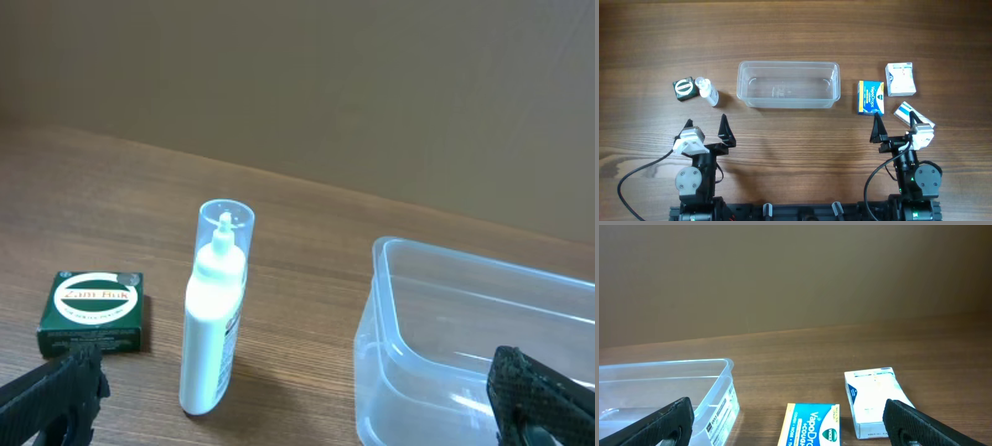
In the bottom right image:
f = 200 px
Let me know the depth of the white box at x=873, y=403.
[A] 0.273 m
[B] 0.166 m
[A] 0.273 m
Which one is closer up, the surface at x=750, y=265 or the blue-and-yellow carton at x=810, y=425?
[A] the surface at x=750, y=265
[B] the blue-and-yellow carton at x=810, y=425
[B] the blue-and-yellow carton at x=810, y=425
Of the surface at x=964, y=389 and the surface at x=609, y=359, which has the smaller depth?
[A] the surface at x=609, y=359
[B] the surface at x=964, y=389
[B] the surface at x=964, y=389
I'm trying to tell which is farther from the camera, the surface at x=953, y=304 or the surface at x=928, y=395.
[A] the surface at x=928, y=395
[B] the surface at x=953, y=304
[B] the surface at x=953, y=304
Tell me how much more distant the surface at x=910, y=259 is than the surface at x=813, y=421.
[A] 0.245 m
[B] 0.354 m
[A] 0.245 m
